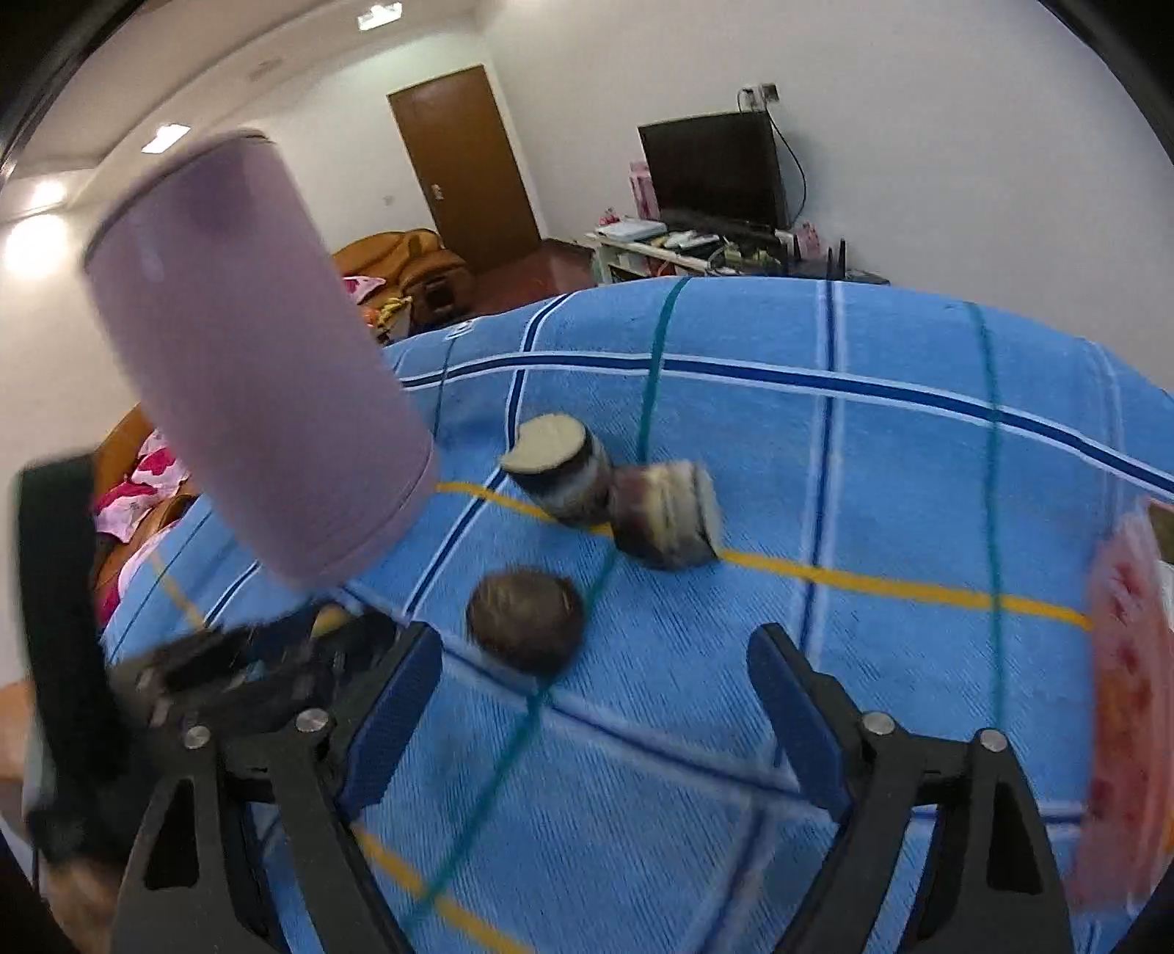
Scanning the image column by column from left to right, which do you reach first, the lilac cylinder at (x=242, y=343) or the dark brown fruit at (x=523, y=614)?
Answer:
the lilac cylinder
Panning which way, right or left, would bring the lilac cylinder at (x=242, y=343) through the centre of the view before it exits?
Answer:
left
